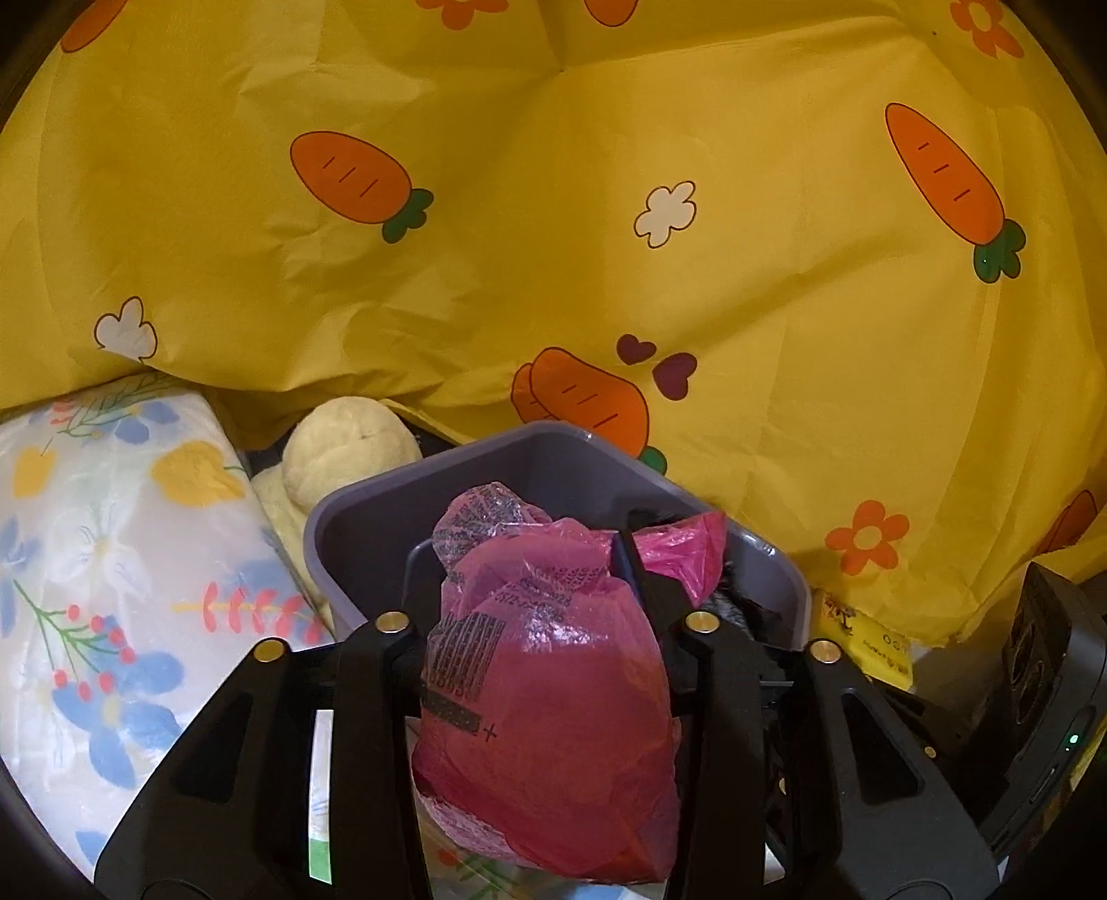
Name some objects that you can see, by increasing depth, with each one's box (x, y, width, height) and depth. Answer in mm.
1. gray plastic bin: [305, 422, 506, 227], 209 mm
2. cream plush toy: [252, 397, 170, 233], 322 mm

